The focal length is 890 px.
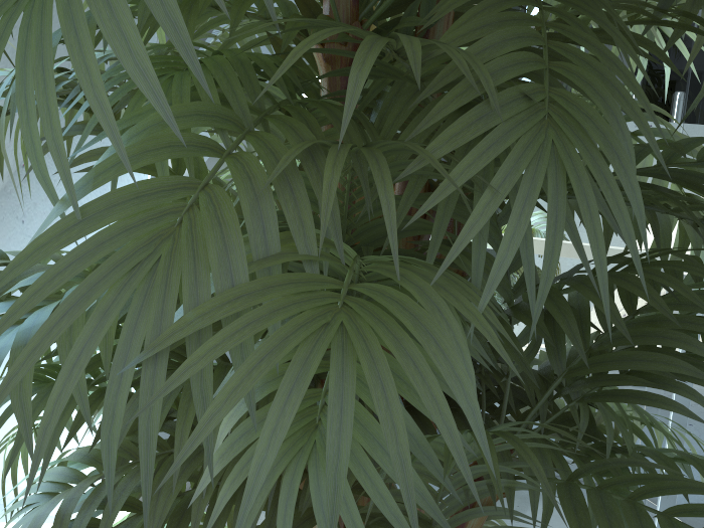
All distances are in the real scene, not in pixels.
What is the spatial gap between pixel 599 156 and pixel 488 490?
12.3 inches

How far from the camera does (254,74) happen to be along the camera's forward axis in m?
0.47

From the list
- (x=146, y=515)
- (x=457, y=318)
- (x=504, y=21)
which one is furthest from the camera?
(x=504, y=21)

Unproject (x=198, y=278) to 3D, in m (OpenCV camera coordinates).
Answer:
(-0.06, 0.01, 0.36)

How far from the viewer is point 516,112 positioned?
0.44m

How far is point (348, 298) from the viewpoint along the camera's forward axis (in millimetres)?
381

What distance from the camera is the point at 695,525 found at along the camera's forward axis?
2.61m

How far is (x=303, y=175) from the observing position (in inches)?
20.5

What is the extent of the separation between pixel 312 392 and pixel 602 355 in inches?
10.7

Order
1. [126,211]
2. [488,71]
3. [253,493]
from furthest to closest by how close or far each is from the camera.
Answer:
[488,71]
[126,211]
[253,493]

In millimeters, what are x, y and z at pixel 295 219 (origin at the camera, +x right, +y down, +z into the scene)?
(-25, -20, 395)

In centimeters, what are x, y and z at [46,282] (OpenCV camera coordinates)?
(-12, 1, 36)

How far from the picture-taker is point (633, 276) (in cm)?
60

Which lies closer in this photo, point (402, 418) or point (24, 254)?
point (402, 418)

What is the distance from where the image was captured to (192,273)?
362 mm

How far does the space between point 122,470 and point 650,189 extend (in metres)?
0.44

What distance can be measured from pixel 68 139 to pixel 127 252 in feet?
1.63

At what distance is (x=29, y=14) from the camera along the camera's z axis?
0.38 metres

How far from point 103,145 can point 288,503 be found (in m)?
1.77

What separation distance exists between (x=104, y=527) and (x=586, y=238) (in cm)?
143

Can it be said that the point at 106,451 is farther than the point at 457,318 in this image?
No

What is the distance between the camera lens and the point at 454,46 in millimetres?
430

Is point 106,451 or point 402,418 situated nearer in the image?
point 402,418
